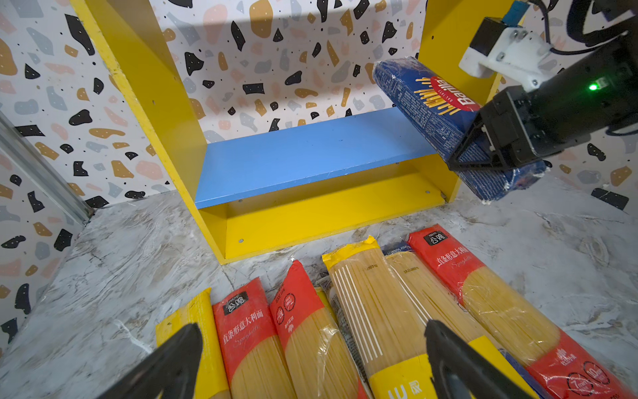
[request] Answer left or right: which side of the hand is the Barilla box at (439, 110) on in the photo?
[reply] right
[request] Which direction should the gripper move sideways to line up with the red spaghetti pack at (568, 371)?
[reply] right
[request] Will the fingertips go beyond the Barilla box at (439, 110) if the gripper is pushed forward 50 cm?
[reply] yes
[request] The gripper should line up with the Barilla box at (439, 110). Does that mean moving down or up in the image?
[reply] up
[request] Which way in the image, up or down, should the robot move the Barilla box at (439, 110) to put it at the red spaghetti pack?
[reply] down
